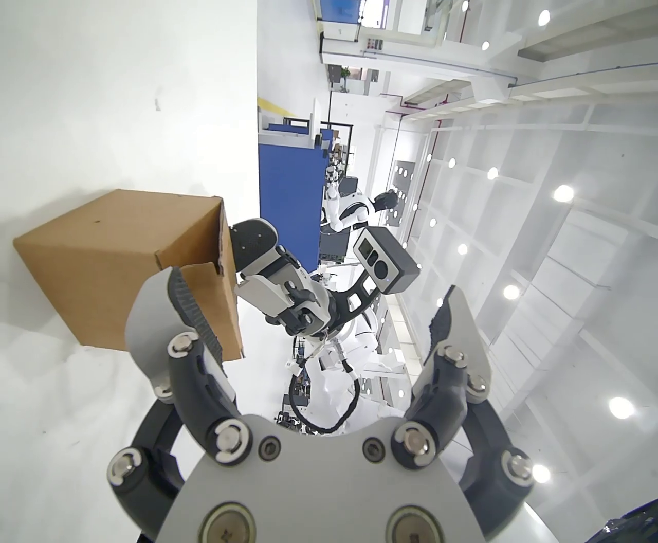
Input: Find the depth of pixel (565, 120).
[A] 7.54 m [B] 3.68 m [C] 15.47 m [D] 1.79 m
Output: B
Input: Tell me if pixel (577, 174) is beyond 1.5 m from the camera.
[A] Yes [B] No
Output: A
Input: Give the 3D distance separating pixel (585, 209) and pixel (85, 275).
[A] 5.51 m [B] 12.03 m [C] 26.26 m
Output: A
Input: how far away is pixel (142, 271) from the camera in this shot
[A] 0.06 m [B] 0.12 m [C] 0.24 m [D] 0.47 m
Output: B
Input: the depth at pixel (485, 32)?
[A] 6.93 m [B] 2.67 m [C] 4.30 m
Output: C
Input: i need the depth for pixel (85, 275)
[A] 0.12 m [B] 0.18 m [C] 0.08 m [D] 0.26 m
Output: A
